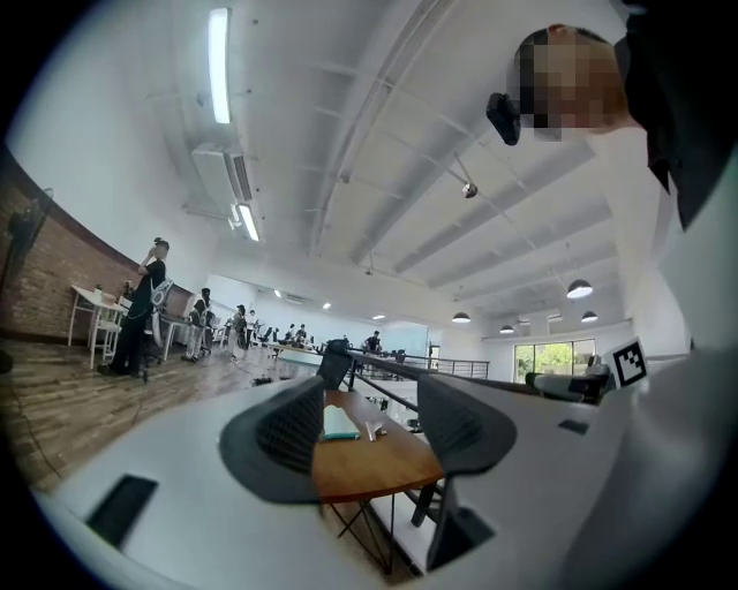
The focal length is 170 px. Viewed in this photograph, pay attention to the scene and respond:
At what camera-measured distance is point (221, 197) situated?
1993mm

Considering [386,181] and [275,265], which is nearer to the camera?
[386,181]

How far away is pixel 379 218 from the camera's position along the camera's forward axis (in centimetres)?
340.7

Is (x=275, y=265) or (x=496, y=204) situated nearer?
(x=496, y=204)

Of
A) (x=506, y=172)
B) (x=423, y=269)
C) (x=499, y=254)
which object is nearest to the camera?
(x=506, y=172)

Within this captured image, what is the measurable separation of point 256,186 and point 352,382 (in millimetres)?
3502

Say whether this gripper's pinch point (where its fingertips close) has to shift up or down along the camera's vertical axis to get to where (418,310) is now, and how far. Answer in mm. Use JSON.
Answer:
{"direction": "down", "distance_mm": 551}

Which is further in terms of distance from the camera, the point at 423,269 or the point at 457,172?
the point at 423,269

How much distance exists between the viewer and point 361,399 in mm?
1075

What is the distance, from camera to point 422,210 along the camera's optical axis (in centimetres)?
309.2

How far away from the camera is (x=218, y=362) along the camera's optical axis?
3.026m

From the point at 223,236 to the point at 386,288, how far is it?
492.8 centimetres

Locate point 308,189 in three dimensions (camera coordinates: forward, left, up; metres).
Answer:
(2.677, 1.062, 1.785)

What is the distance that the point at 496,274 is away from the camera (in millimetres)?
4305

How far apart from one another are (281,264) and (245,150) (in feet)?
9.612

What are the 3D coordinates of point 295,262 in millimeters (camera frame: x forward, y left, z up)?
(4472, 2001, 812)

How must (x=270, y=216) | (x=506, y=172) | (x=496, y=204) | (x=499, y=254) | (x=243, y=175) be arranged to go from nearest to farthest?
(x=243, y=175) → (x=506, y=172) → (x=496, y=204) → (x=270, y=216) → (x=499, y=254)

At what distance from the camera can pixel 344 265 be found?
4.959 m

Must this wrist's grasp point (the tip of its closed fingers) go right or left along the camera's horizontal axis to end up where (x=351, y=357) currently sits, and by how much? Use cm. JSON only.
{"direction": "left", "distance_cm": 18.7}

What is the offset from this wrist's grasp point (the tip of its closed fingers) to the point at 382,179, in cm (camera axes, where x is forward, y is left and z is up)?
(238.4, -19.4, 186.3)

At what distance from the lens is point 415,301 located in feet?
18.146

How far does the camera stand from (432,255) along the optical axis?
13.495 feet

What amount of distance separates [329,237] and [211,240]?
3.047m

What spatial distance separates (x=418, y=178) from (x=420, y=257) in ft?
7.565

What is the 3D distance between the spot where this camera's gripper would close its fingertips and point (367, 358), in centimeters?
153.0

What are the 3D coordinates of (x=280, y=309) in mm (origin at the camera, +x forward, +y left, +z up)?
(5289, 2890, -568)

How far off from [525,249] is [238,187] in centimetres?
555.5
